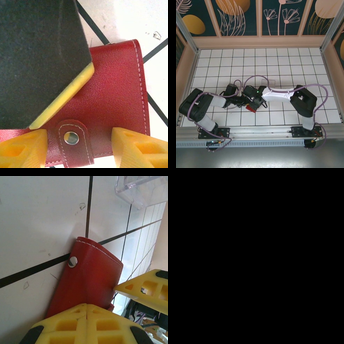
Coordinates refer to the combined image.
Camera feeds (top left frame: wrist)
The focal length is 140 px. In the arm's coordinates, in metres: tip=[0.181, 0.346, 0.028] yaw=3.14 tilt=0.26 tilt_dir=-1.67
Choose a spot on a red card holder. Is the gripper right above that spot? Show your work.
Red card holder: pixel (116, 90)
Going straight down, the gripper lands at: (79, 136)
Offset right in the image ≈ 0.023 m
Offset up in the image ≈ 0.031 m
Image right, in the arm's axes = (cos(yaw), sin(yaw)) = (cos(3.14), sin(3.14)) = (-1.000, 0.002)
Image up, in the arm's axes = (-sin(yaw), cos(yaw)) = (-0.002, -1.000)
Move = offset right · image right + offset up · image up = 0.023 · (-1.000, 0.002) + 0.031 · (-0.002, -1.000) = (-0.023, -0.031) m
Target = tip + move = (0.181, 0.346) + (-0.023, -0.031) = (0.158, 0.315) m
Distance to move = √((-0.023)² + (-0.031)²) = 0.039 m
Lined up (within 0.02 m)? 0.039 ≥ 0.02, so no
